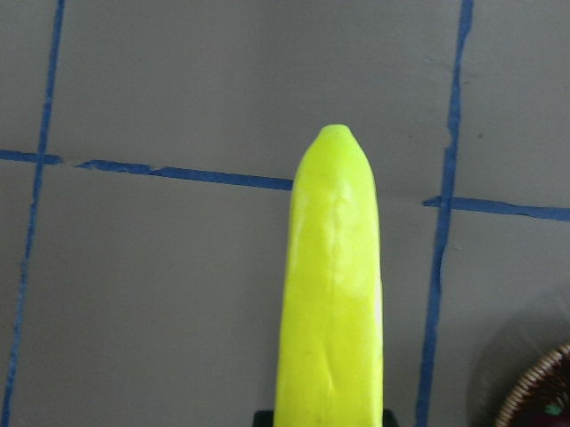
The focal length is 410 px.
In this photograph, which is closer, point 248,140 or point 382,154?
point 382,154

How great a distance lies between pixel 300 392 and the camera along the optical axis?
118mm

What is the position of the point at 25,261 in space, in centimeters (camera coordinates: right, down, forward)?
(-26.9, 5.1, 42.4)

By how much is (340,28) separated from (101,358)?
15.08 inches

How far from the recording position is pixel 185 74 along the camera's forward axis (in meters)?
0.396

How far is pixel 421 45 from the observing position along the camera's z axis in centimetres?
35.1

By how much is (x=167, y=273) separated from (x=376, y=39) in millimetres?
284

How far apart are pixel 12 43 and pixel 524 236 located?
53.6cm

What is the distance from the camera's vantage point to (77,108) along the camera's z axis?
16.48 inches

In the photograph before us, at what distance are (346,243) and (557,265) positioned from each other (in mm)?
275

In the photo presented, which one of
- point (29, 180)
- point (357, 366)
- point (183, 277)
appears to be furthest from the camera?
point (29, 180)

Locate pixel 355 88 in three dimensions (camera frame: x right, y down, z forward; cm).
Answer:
(6.1, -10.9, 36.1)

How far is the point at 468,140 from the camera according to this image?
0.340 metres

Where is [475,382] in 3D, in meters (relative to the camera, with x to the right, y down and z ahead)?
(0.152, 0.137, 0.330)

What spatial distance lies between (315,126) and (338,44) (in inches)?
2.98

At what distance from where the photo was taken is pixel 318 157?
0.487 ft

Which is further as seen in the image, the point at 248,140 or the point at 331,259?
the point at 248,140

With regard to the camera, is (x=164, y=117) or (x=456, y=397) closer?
(x=456, y=397)

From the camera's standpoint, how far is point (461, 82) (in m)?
0.343

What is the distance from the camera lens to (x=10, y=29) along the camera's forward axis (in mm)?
441

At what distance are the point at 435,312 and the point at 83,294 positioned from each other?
33.1 centimetres

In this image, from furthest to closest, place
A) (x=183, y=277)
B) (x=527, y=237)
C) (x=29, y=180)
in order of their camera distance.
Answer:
1. (x=29, y=180)
2. (x=183, y=277)
3. (x=527, y=237)

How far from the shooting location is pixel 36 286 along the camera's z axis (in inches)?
16.48
